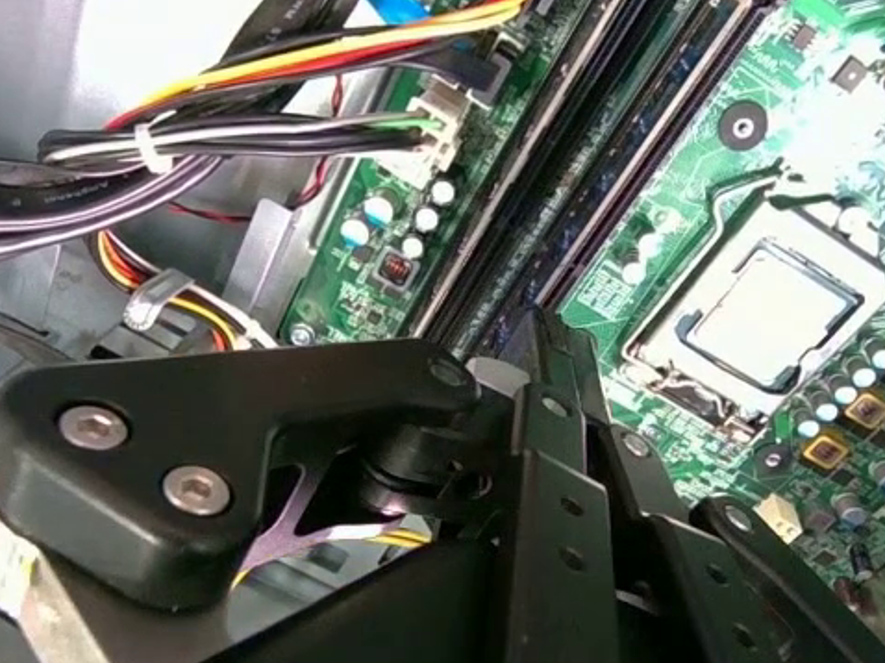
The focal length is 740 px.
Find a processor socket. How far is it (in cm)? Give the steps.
Position in the image: (787, 280)
Opposite edges: (693, 262), (838, 351)
Size in the image = √((838 - 693)² + (351 - 262)²) = 170 px
Physical size ≈ 4.9 cm
Distance = focal length × physical size / size in the image = 740 × 4.9 / 170 = 21.3 cm
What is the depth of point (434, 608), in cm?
7.8
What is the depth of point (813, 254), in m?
0.193
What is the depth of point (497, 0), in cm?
14.4
